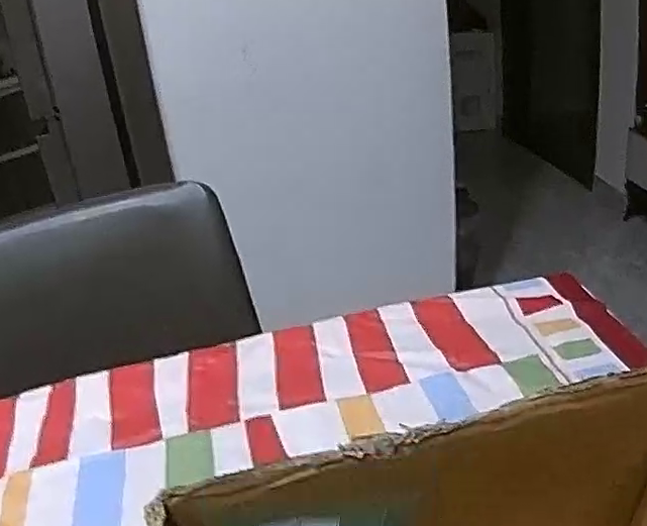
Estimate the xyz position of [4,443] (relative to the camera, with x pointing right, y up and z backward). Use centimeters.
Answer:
(-27.2, -14.1, -46.0)

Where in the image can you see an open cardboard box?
[603,474]

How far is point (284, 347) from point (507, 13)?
319.2 cm

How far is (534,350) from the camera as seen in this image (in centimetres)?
49.5

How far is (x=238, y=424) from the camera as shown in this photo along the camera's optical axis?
453 millimetres

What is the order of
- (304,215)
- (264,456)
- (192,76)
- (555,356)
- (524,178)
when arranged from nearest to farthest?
(264,456)
(555,356)
(192,76)
(304,215)
(524,178)

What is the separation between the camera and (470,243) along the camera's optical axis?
2030 millimetres

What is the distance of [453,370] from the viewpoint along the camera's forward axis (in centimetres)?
48.4

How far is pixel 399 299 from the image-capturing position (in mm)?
1501

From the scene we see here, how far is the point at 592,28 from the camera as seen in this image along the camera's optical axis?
8.035 feet

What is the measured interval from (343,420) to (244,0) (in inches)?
36.80

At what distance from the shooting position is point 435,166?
1363 millimetres

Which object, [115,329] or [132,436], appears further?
[115,329]

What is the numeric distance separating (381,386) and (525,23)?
3177 millimetres

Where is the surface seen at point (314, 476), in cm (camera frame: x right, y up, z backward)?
(-0.3, -7.4, -20.9)

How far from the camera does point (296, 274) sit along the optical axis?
141.0 centimetres

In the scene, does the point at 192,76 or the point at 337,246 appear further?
the point at 337,246

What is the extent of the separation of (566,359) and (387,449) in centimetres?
32.2
